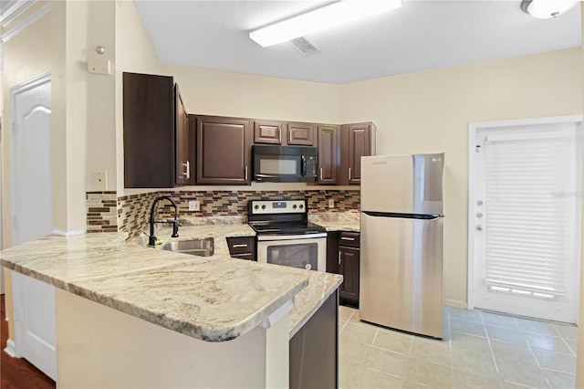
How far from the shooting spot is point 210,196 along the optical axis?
11.3 ft

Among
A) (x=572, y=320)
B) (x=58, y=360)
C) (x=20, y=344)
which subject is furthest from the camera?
(x=572, y=320)

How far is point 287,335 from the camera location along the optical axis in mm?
743

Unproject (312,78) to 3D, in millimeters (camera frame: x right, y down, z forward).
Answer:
(256, -1441, 3621)

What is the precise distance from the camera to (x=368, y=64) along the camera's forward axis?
319cm

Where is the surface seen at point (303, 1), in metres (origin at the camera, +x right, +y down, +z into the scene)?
(0.08, -1.40, 2.10)

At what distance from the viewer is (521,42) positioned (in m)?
2.68

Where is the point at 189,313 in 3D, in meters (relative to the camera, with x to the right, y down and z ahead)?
(-0.19, 0.22, 0.54)

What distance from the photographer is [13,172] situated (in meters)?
2.31

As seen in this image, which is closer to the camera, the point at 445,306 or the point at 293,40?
the point at 293,40

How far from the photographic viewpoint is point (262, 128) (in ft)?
10.8

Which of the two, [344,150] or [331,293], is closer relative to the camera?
[331,293]

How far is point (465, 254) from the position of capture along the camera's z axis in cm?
321

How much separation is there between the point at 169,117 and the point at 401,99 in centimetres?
271

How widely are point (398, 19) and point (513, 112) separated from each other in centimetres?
169

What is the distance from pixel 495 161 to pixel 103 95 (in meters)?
3.60

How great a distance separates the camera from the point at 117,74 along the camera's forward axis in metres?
1.77

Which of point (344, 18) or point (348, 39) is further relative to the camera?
point (348, 39)

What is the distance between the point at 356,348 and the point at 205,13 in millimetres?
2992

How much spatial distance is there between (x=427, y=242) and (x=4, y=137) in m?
3.69

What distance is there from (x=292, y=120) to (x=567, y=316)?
3.53m

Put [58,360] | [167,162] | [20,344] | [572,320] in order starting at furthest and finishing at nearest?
1. [572,320]
2. [20,344]
3. [167,162]
4. [58,360]

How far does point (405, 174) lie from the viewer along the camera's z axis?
2.68 m
